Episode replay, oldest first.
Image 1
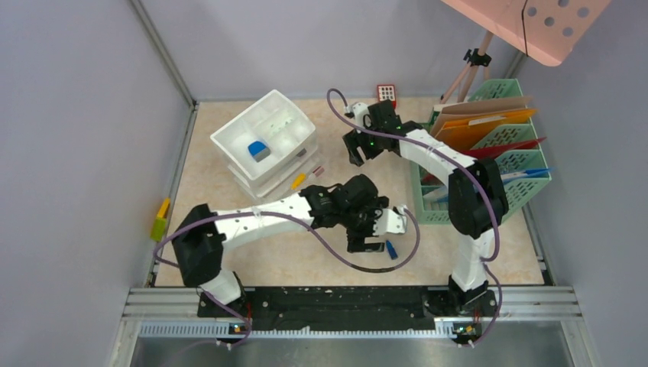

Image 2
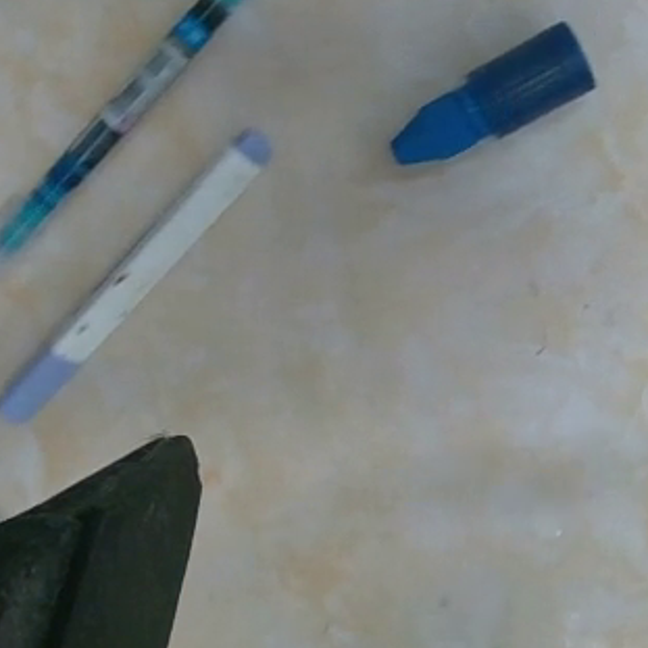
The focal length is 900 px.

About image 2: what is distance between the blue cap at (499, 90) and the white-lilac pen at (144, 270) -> Roughly 0.119 meters.
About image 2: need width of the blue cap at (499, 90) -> Roughly 0.019 meters.
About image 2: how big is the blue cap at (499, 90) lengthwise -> Roughly 0.058 meters.
